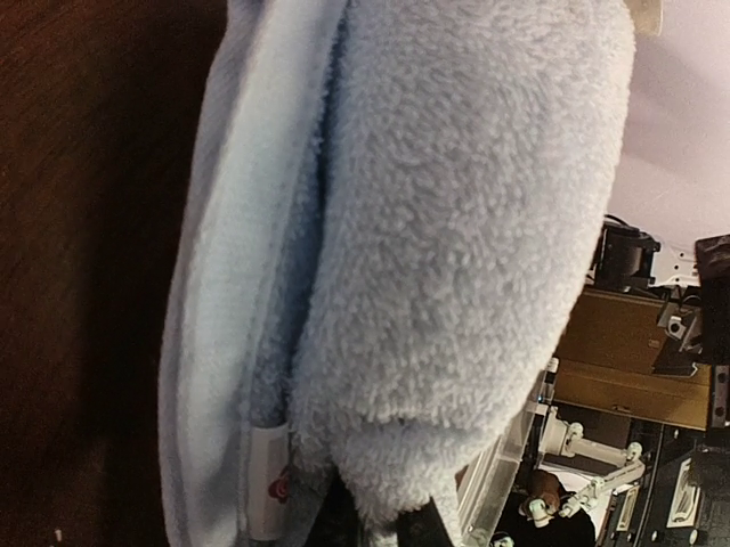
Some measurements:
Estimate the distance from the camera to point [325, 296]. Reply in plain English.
Point [325, 296] lies at roughly 6.2 centimetres from the camera.

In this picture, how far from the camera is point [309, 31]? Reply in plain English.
The image puts point [309, 31] at a depth of 4.9 centimetres.

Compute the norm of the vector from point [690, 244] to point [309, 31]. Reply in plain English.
Measured in 3D, the distance from point [690, 244] to point [309, 31] is 87.7 centimetres.

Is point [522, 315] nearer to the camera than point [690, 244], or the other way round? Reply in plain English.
Between point [522, 315] and point [690, 244], the nearer to the camera turns out to be point [522, 315].

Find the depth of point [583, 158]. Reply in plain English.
The z-distance from the camera to point [583, 158] is 5.3 centimetres.

